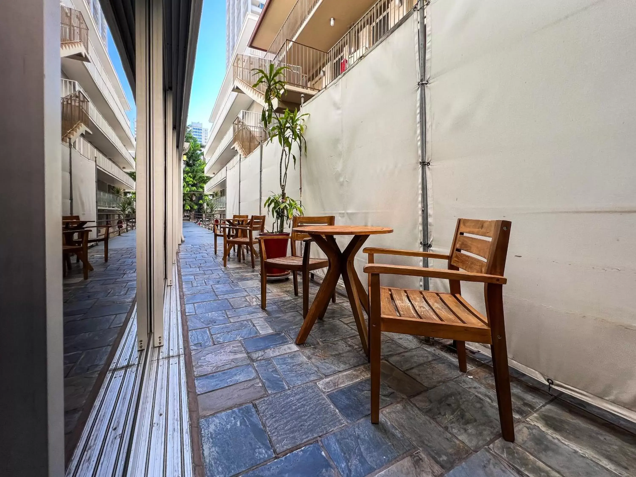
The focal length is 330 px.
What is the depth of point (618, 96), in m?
1.30
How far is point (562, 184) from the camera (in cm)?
143.8
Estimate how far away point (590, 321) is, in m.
1.37
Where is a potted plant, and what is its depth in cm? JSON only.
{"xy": [289, 144], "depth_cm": 342.8}
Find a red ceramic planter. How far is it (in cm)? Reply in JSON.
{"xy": [276, 252], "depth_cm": 335.8}
